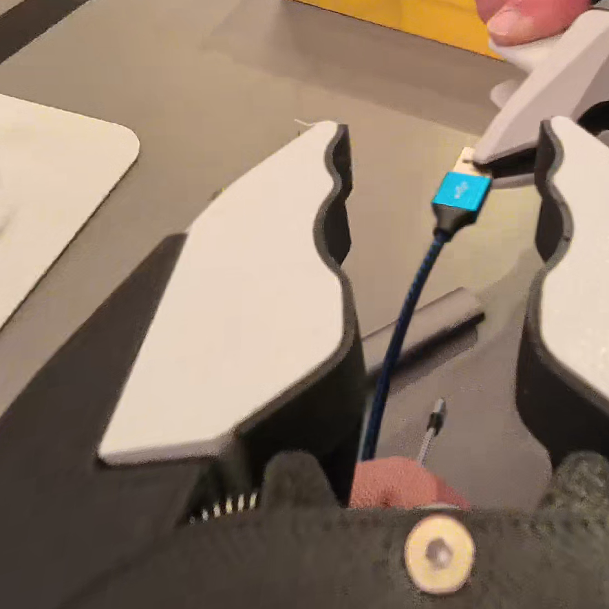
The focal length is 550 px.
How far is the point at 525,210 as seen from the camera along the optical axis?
42.0cm

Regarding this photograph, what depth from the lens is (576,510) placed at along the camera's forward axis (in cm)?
5.6

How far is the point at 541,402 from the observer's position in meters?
0.071

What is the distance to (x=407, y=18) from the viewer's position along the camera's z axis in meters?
0.510

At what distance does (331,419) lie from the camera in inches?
3.09

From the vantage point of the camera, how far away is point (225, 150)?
1.506ft

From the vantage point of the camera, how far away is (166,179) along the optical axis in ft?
1.467

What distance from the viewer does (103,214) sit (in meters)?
0.434

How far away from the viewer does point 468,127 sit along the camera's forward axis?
1.523ft
